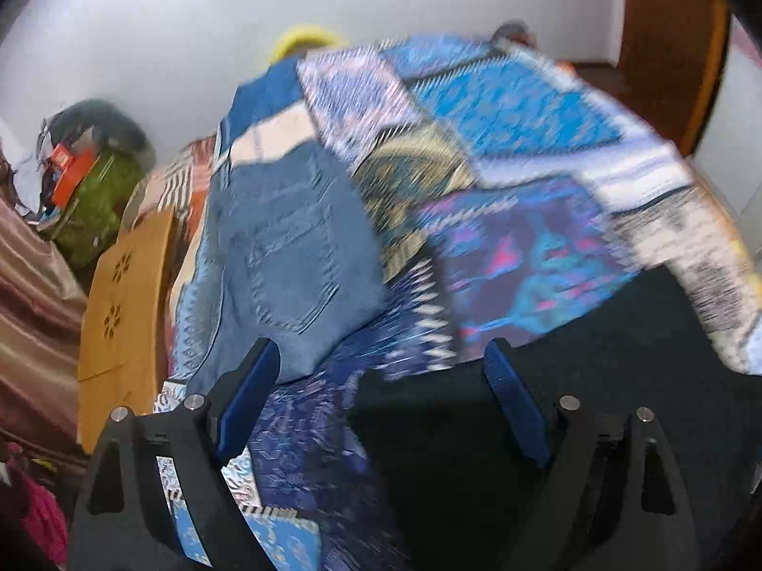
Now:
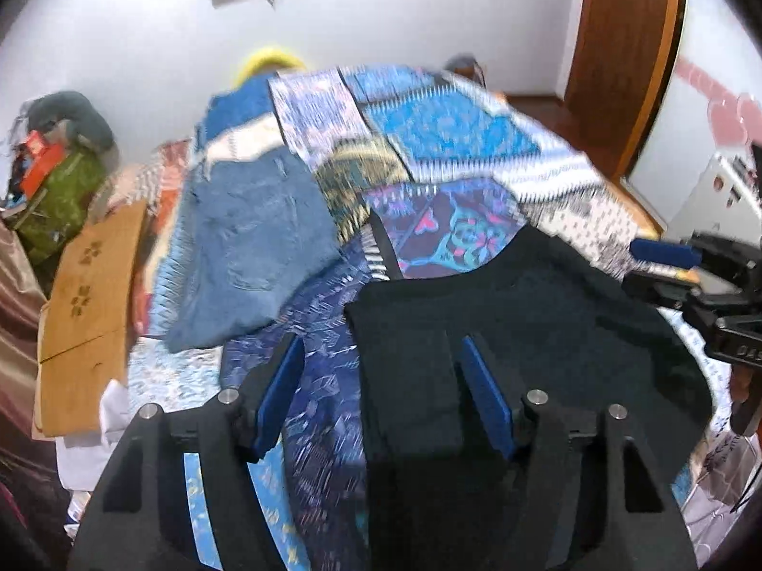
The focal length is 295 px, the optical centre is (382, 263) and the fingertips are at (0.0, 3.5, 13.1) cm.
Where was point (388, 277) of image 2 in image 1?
[452, 353]
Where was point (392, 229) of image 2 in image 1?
[455, 273]
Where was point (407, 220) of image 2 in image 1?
[474, 256]
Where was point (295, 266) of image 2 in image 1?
[330, 310]
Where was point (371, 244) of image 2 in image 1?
[427, 299]
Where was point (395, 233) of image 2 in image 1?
[459, 278]
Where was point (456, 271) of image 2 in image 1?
[541, 335]
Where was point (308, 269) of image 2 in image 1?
[345, 321]
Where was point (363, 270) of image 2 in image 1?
[416, 341]
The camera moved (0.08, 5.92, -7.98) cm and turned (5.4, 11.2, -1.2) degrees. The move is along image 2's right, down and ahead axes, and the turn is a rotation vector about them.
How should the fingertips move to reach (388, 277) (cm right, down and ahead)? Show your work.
Same point in image 1: (452, 353)
Lens distortion: small
With the camera's turn undone = (452, 353) rotated by (-5.4, -11.2, 1.2) degrees = (392, 382)
Disparity in y = 382 - 277 = 105 px
Pixels from centre = 382 - 263 = 119 px
Depth = (focal length * move down - pixels from centre * move ahead) / disparity = (295 * 5.92 - 119 * (-7.98)) / 105 = (1746.4 - (-949.62)) / 105 = 2696.02 / 105 = 25.7 cm
Right of the camera = (x - centre x) * depth / focal length = (388 - 382) * 25.7 / 295 = 0.5 cm
Down from the camera = (y - centre y) * depth / focal length = (277 - 263) * 25.7 / 295 = 1.2 cm
Offset = (right, down, depth) - fingertips = (0.5, 1.2, 25.7) - (0.0, 3.5, 13.1) = (0.5, -2.3, 12.6) cm
Between the fingers? no
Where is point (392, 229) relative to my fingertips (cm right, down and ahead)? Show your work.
Same point in image 1: (455, 273)
Lens distortion: small
With the camera's turn undone = (455, 273) rotated by (-5.4, -11.2, 1.2) degrees = (396, 301)
Disparity in y = 301 - 229 = 72 px
Pixels from centre = 301 - 263 = 38 px
Depth = (focal length * move down - pixels from centre * move ahead) / disparity = (295 * 5.92 - 38 * (-7.98)) / 72 = (1746.4 - (-303.24)) / 72 = 2049.64 / 72 = 28.5 cm
Right of the camera = (x - centre x) * depth / focal length = (392 - 382) * 28.5 / 295 = 1.0 cm
Down from the camera = (y - centre y) * depth / focal length = (229 - 263) * 28.5 / 295 = -3.3 cm
Offset = (right, down, depth) - fingertips = (1.0, -3.3, 28.5) - (0.0, 3.5, 13.1) = (1.0, -6.8, 15.4) cm
Between the fingers? no
